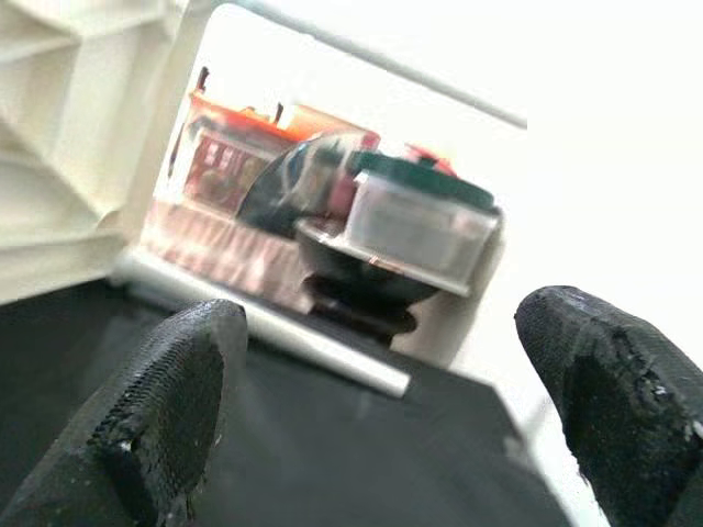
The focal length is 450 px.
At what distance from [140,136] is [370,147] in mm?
726

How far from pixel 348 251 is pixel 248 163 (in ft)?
1.785

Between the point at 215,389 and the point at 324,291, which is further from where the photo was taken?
the point at 324,291

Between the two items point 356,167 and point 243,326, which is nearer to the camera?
point 243,326

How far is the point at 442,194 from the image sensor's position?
0.869 meters

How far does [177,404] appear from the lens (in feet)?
0.227

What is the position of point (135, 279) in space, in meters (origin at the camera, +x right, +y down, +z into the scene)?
(-0.253, 0.024, 0.521)

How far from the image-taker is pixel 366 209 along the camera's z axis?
0.911 m

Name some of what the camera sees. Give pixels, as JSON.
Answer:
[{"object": "clear storage box", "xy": [423, 225]}]

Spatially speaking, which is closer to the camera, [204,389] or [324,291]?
[204,389]

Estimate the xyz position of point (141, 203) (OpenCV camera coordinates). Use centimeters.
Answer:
(-23.8, -6.2, 50.2)

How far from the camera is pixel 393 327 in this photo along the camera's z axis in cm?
97.4

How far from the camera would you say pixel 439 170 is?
85.9 cm

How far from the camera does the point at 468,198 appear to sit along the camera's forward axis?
2.851ft

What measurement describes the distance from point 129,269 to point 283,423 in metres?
0.271

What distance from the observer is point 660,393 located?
62mm

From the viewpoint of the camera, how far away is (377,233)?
907mm
